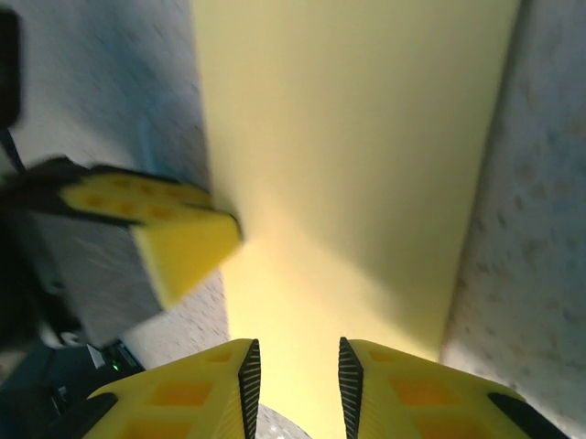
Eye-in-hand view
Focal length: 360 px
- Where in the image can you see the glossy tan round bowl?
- no glossy tan round bowl visible
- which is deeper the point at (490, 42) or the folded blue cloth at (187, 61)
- folded blue cloth not found
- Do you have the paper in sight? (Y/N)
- Y
